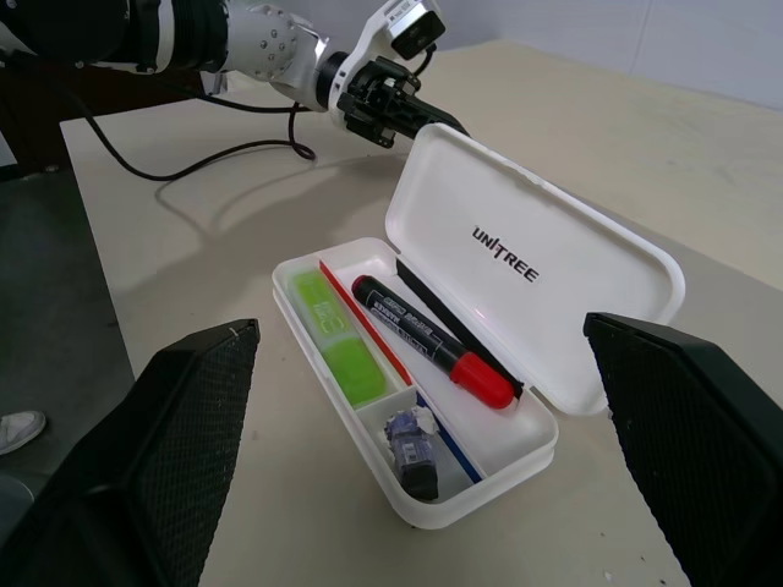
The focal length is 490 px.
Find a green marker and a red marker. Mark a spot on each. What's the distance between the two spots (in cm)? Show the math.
Green marker: at (351, 363), depth ≈ 26.6 cm
Red marker: at (469, 372), depth ≈ 25.2 cm
Difference across the image ≈ 6.2 cm
Depth difference = 26.6 - 25.2 = 1.4 cm
Total distance = √(difference across the image² + depth difference²) = √(6.2² + 1.4²) = 6.4 cm
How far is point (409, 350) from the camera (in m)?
0.285
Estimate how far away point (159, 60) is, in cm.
31.4
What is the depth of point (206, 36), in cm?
32.5
